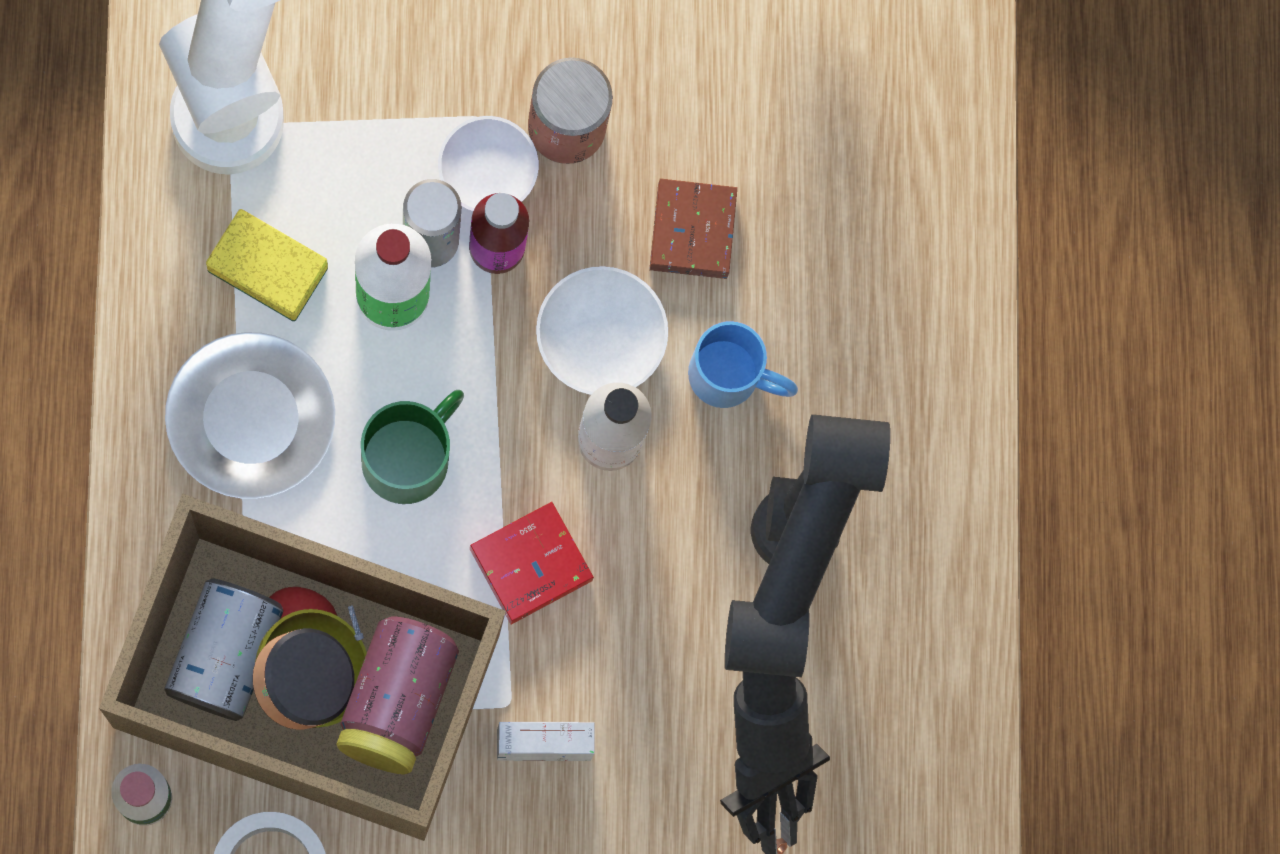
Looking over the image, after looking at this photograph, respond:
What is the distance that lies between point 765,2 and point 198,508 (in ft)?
2.478

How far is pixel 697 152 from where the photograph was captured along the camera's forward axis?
11.285 feet

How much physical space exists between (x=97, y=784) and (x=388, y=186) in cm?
61.6

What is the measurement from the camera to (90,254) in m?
4.021

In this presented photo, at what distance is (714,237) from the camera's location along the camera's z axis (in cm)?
339.9

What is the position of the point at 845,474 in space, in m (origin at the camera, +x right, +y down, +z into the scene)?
(0.167, 0.038, 2.951)

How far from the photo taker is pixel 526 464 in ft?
11.069

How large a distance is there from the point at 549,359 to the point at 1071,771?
94.5cm

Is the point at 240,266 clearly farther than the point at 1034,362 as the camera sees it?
No

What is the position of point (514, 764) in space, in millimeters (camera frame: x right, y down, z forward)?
(-115, 308, 3322)

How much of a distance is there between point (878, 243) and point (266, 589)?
2.166ft

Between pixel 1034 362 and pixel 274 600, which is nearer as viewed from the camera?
pixel 274 600

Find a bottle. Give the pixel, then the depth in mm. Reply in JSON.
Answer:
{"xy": [141, 794], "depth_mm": 3192}

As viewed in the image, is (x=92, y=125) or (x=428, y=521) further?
(x=92, y=125)

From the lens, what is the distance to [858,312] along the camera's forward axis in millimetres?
3422

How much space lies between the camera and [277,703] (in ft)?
10.291

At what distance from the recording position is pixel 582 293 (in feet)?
11.140

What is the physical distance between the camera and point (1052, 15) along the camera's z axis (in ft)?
13.611
